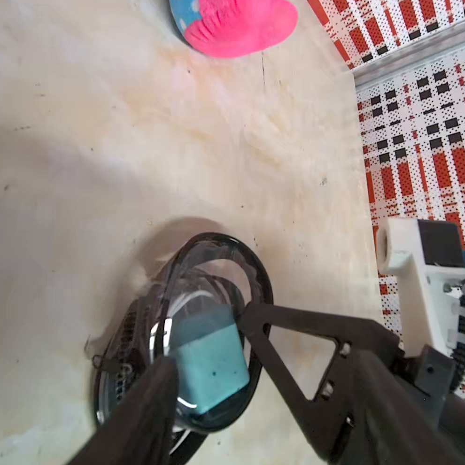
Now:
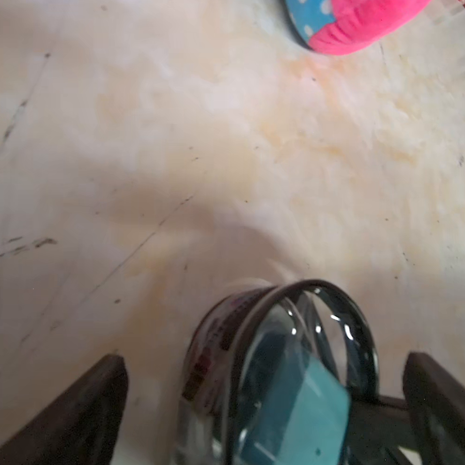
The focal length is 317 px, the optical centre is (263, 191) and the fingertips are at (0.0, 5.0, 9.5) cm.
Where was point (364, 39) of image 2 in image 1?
[227, 41]
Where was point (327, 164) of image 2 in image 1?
[189, 144]
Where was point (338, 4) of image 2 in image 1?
[204, 5]
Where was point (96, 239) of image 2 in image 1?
out of view
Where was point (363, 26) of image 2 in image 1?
[222, 28]
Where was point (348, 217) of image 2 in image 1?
[203, 193]
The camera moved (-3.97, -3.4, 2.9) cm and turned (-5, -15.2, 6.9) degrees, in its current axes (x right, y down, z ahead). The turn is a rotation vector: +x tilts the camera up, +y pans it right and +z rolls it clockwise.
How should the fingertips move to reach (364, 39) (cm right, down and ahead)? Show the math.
Match in image 1: (227, 41)
Lens distortion: small
Corrected for the turn = (227, 41) rotated by (5, 15.2, -6.9) degrees = (291, 7)
Parallax in x = 291 − 364 = -73 px
Pixels from centre = 291 − 263 = 28 px
Depth = (focal length × move right − pixels from centre × move ahead) ÷ parallax = (317 × (-3.97) − 28 × 2.9) ÷ (-73) = (-1258.49 − 81.2) ÷ (-73) = -1339.69 ÷ (-73) = 18.4 cm
Right of the camera ≈ 5.9 cm
Down from the camera ≈ -8.3 cm
Offset = (right, down, depth) − fingertips = (5.9, -8.3, 18.4) − (0.0, 5.0, 9.5) = (5.9, -13.3, 8.9) cm
Would the fingertips close on that exact spot? no
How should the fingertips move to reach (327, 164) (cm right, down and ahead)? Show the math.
Match in image 1: (189, 144)
Lens distortion: small
Corrected for the turn = (189, 144) rotated by (5, 15.2, -6.9) degrees = (267, 121)
Parallax in x = 267 − 327 = -60 px
Pixels from centre = 267 − 263 = 4 px
Depth = (focal length × move right − pixels from centre × move ahead) ÷ parallax = (317 × (-3.97) − 4 × 2.9) ÷ (-60) = (-1258.49 − 11.6) ÷ (-60) = -1270.09 ÷ (-60) = 21.2 cm
Right of the camera = (x − centre x) × depth ÷ focal length = (327 − 263) × 21.2 ÷ 317 = 4.3 cm
Down from the camera = (y − centre y) × depth ÷ focal length = (164 − 191) × 21.2 ÷ 317 = -1.8 cm
Offset = (right, down, depth) − fingertips = (4.3, -1.8, 21.2) − (0.0, 5.0, 9.5) = (4.3, -6.8, 11.7) cm
Would the fingertips close on that exact spot? no
